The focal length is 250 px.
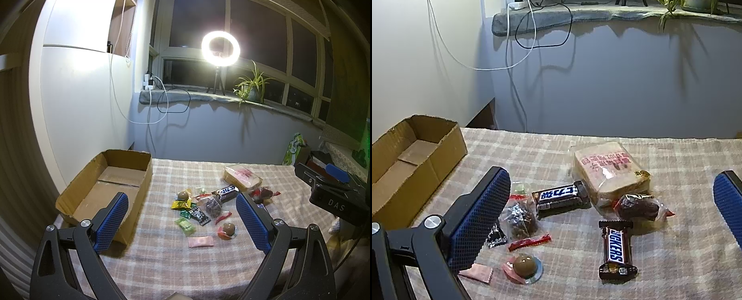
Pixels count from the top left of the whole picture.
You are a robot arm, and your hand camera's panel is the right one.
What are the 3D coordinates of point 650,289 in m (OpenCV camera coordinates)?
(0.089, 0.158, 0.224)

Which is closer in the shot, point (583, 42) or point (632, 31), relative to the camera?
point (632, 31)

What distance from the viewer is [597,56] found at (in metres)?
0.76

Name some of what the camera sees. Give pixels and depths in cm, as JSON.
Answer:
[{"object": "bagged bread slice", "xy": [609, 168], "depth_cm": 34.6}]

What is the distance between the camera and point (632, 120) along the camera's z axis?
0.86 m

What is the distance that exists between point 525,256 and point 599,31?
26.75 inches

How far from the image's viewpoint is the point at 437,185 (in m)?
0.38

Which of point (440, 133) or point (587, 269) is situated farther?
point (440, 133)

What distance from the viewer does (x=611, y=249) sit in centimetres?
26.0

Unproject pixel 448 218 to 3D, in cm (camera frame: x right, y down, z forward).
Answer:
(-4.1, 2.7, 8.4)

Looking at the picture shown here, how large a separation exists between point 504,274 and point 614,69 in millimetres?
700

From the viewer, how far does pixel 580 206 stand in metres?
0.34

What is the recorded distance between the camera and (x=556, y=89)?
0.87m

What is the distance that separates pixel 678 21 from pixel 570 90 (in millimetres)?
441

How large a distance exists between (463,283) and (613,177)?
24.6 cm

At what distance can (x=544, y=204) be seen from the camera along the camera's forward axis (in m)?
0.33

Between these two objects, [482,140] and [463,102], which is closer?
[482,140]

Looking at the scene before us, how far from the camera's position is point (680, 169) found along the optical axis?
36.2cm
